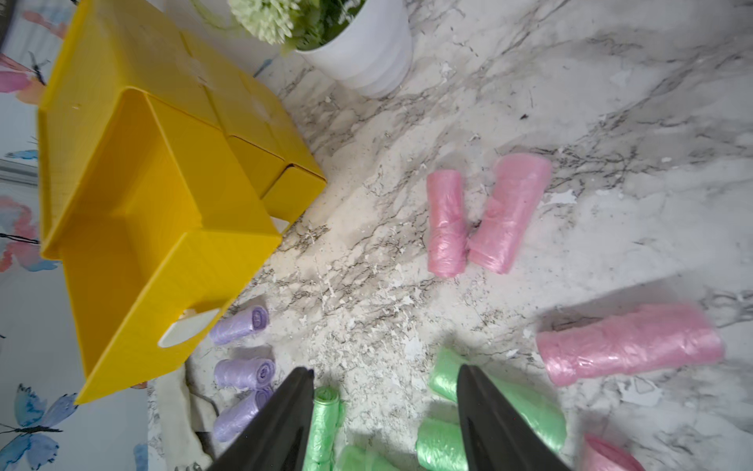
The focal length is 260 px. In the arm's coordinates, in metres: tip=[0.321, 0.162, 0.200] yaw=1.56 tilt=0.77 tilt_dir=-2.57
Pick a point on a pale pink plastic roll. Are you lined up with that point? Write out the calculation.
Pale pink plastic roll: pixel (524, 170)
Spot straight below the gripper: (471, 316)
Offset right in the picture ≈ 0.056 m
Offset up in the picture ≈ 0.124 m
Picture right, in the arm's axes = (cos(yaw), sin(yaw)) = (cos(1.56), sin(1.56)) = (0.011, 1.000)
Picture up, in the arm's axes = (-sin(yaw), cos(yaw)) = (-1.000, 0.011)
Move = offset right · picture right + offset up · picture up = 0.056 · (0.011, 1.000) + 0.124 · (-1.000, 0.011) = (-0.123, 0.057) m
Target = tip + move = (0.321, 0.162) + (-0.123, 0.057) = (0.198, 0.219) m
Length of the move = √((-0.123)² + 0.057²) = 0.136 m
Lined up (within 0.02 m)? 0.136 ≥ 0.02, so no
